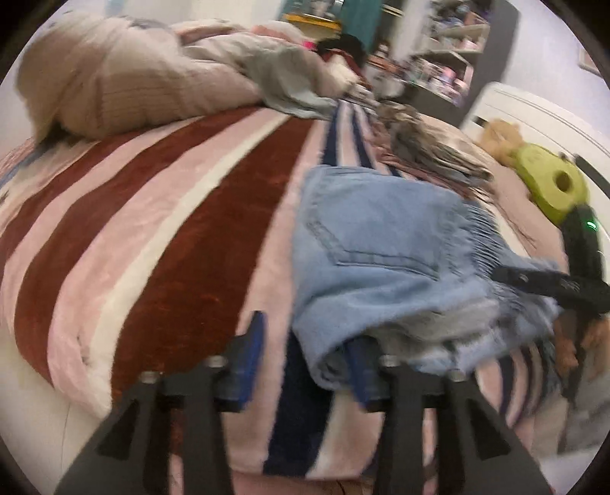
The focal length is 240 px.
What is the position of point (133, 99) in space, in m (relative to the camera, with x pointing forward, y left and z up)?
(0.245, 0.284, 0.263)

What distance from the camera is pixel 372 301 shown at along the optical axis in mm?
115

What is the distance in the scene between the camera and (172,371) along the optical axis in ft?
0.344

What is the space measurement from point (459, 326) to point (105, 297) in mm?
241

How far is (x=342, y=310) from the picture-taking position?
110mm

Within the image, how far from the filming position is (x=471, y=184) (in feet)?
1.391

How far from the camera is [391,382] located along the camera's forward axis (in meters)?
0.068

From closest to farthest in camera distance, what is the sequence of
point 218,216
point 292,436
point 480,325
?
point 292,436
point 480,325
point 218,216

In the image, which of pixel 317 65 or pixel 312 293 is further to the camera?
pixel 317 65

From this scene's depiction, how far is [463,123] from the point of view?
1.127 m

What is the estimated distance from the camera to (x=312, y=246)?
150 mm

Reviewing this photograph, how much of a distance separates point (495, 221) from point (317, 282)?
569 mm

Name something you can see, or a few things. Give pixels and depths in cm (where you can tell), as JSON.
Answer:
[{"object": "pants", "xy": [381, 244], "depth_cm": 14.3}, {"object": "shelves", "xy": [446, 65]}, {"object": "striped blanket", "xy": [153, 236], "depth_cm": 16.2}]

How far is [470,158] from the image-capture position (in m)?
0.407

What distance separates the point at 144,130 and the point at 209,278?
14.11 inches

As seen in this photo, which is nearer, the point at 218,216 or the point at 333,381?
the point at 333,381

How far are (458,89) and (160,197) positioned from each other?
2350 millimetres

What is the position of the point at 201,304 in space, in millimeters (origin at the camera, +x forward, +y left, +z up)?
(138, 65, -31)
